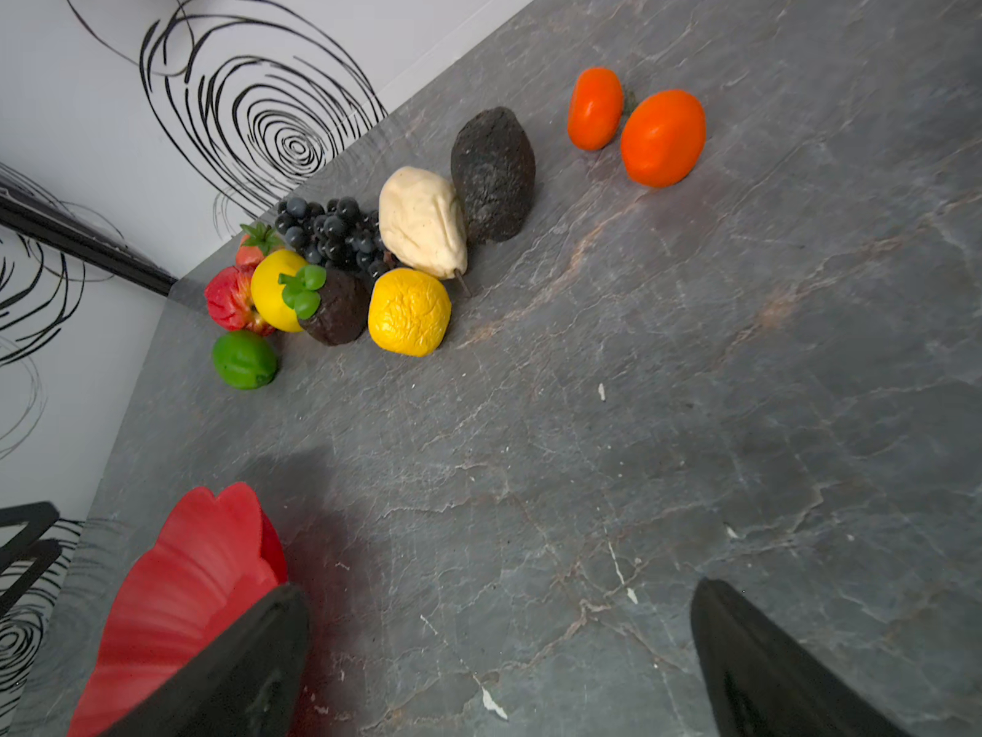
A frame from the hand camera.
Operator: If this picture were projected onto a screen, which side would the orange @ (665, 131) be on for the audience in front: left or right?
Robot: right
Operator: Would the orange @ (665, 131) mostly fit inside a crop of the image's right half?
Robot: yes
Operator: After mirroring the image left-to-right, on which side of the gripper, right or left, would the strawberry @ (226, 293) sit?
Robot: right
Operator: A robot ignoring depth compares the image sizes of the orange @ (665, 131) and the strawberry @ (226, 293). Would it overestimate or underestimate the true size of the orange @ (665, 131) relative to the strawberry @ (226, 293)?
Robot: overestimate
